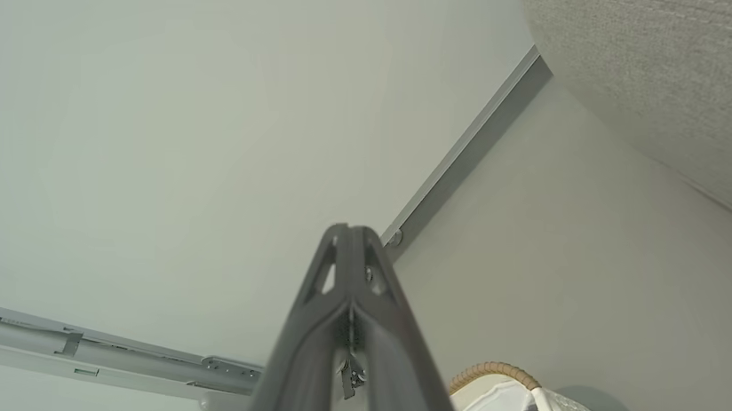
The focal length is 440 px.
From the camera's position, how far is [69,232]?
663 mm

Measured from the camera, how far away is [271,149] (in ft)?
2.19

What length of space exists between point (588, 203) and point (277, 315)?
0.59m

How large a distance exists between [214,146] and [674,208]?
597 millimetres

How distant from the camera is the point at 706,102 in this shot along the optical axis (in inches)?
8.58

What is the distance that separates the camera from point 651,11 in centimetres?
22.6

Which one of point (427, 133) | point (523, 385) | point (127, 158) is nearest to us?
point (523, 385)

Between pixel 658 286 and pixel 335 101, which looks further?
pixel 335 101

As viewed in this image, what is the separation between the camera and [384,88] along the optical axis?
0.65 m

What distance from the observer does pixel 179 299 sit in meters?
0.79

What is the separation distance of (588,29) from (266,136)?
0.47 metres

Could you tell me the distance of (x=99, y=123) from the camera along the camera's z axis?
583mm

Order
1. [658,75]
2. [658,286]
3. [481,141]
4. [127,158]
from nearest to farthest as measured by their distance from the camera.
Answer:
[658,75] < [658,286] < [127,158] < [481,141]

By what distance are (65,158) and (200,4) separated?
0.30 metres

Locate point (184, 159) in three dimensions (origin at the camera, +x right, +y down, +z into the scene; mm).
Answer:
(-277, -70, 643)

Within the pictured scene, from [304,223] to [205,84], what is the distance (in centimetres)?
28.6

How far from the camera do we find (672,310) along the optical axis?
1.517ft

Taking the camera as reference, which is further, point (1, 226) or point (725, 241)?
point (1, 226)

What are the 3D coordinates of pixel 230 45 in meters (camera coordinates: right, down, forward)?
(-0.182, -0.216, 0.571)

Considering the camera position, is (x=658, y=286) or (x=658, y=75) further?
(x=658, y=286)

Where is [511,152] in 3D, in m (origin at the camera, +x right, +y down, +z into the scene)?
(0.241, -0.088, 0.739)

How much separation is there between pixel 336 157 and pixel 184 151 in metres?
0.23

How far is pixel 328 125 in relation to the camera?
0.67 m
